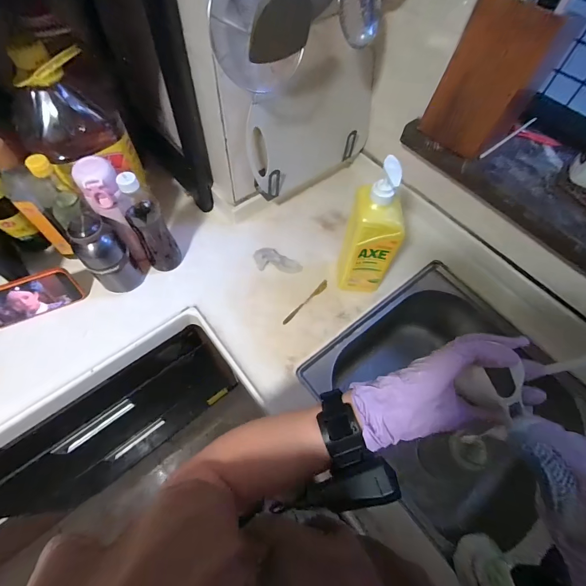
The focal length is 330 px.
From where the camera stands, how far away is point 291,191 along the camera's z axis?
0.773m

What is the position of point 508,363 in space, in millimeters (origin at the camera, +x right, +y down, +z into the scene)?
(201, 66, 304)

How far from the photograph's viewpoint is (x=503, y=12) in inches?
18.84

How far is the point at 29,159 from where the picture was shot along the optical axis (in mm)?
495

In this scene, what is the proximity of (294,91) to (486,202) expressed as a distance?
0.428 meters

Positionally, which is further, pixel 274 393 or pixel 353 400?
pixel 274 393

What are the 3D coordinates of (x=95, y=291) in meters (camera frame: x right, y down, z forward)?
(-0.400, -0.003, 0.664)

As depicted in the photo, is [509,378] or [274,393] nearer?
[509,378]

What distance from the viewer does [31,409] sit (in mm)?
556

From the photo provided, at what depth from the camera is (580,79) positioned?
1.899ft

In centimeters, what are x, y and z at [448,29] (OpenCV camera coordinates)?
(25.6, -43.5, 53.9)

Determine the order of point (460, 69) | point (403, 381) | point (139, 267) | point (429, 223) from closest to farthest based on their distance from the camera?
point (403, 381) → point (460, 69) → point (139, 267) → point (429, 223)

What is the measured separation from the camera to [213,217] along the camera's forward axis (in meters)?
0.768

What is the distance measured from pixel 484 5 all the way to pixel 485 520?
0.791 metres

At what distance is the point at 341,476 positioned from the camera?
0.985 feet

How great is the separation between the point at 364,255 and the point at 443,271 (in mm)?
269

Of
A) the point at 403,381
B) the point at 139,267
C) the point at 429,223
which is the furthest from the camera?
the point at 429,223

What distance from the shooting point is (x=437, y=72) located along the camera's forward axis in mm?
584

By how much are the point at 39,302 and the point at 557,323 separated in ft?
3.215

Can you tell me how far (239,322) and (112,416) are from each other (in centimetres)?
45.2

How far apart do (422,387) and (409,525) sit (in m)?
0.349

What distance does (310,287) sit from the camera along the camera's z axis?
67.6cm

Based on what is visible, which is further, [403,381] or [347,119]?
[347,119]
